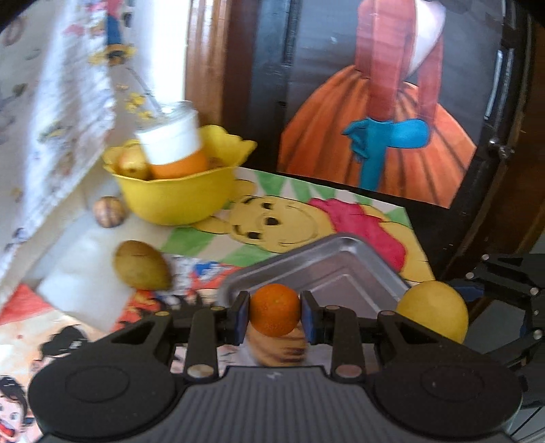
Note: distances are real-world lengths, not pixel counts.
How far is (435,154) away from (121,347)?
31.74 inches

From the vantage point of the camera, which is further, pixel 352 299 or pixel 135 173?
pixel 135 173

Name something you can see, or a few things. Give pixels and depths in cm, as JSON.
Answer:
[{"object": "yellow bowl", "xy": [177, 198], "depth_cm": 28.5}, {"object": "white-lidded jar", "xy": [173, 142], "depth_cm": 27.8}, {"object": "steel tray", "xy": [344, 276], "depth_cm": 29.0}, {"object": "apple", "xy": [131, 164], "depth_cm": 29.7}, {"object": "green mango", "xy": [141, 266], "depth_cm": 22.9}, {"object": "striped fruit", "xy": [108, 211], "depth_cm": 30.6}]

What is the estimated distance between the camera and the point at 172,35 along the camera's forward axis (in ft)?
1.057

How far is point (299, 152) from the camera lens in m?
0.674

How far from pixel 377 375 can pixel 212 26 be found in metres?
0.485

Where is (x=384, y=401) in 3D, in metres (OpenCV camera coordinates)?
(0.024, 0.036, 0.043)

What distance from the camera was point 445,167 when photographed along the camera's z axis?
2.061 feet

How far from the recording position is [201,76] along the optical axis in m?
0.369

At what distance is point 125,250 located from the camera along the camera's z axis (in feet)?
0.751

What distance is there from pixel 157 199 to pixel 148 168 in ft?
0.215

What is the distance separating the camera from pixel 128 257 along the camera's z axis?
8.92 inches

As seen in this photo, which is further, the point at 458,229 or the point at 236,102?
the point at 458,229

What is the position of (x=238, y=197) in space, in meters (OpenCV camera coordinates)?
(-0.062, -0.067, 0.423)

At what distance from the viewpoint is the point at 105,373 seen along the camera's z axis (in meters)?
0.048

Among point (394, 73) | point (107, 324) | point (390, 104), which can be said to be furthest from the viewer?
point (390, 104)

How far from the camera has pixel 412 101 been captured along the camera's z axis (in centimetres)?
52.8
